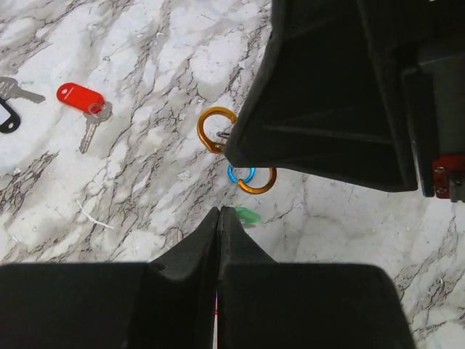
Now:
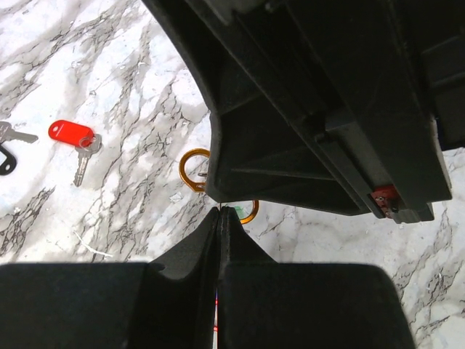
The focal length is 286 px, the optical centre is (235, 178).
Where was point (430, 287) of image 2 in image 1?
[430, 291]
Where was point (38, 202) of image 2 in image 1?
[40, 165]
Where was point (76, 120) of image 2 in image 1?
[87, 85]
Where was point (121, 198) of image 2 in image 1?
[127, 170]
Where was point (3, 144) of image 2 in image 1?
[7, 101]
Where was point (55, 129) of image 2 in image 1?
[64, 91]
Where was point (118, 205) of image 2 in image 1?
[124, 177]
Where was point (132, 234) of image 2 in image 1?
[135, 208]
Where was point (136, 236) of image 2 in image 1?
[140, 210]
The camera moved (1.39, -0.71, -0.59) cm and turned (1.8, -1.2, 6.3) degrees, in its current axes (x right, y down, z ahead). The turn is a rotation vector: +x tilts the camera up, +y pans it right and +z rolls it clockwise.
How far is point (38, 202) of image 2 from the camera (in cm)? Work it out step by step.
In image 1: (40, 165)
Lens distortion: small
Corrected for the turn = (40, 165) rotated by (-1.8, 1.2, -6.3) degrees = (49, 195)
Disparity in x = 49 - 38 = 11 px
Pixels from centre = 49 - 235 = -186 px
Depth = (focal length * move right - pixels from centre * move ahead) / disparity = (286 * 1.39 - (-186) * (-0.59)) / 11 = (397.54 - 109.74) / 11 = 287.8 / 11 = 26.2 cm
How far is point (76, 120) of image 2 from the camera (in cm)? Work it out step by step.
In image 1: (87, 85)
Lens distortion: small
Corrected for the turn = (87, 85) rotated by (-1.8, 1.2, -6.3) degrees = (87, 112)
Disparity in x = 87 - 76 = 11 px
Pixels from centre = 87 - 235 = -148 px
Depth = (focal length * move right - pixels from centre * move ahead) / disparity = (286 * 1.39 - (-148) * (-0.59)) / 11 = (397.54 - 87.32) / 11 = 310.22 / 11 = 28.2 cm
